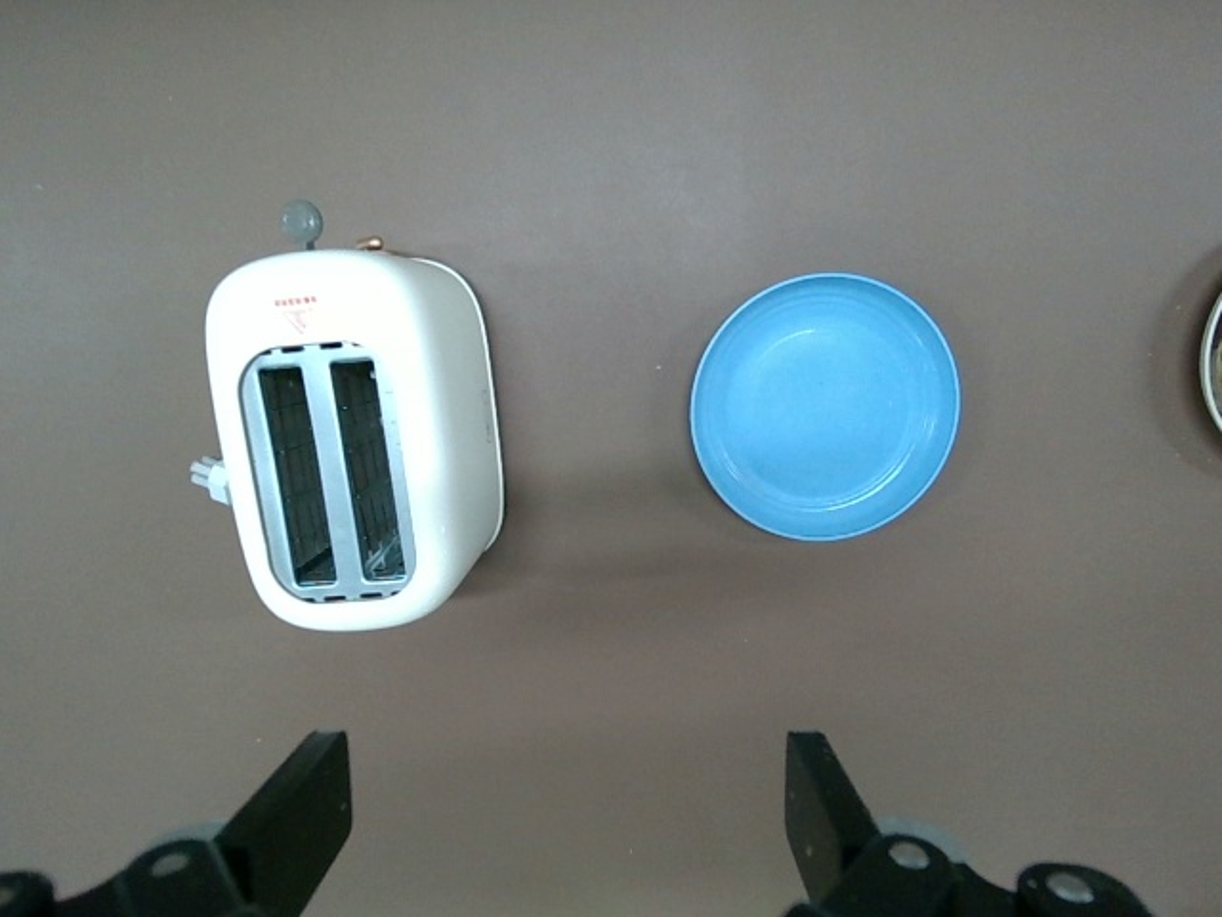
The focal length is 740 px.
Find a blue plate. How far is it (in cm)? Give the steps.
Position in the image: (825, 392)
Edges: (692, 406), (959, 406)
Span in the image = 959 - 692 = 267 px
Physical span ≈ 19.6 cm
Distance = focal length · physical span / span in the image = 740 · 19.6 / 267 = 54.3 cm
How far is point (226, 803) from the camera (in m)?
0.646
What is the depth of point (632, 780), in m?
0.631
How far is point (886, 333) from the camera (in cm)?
54.7
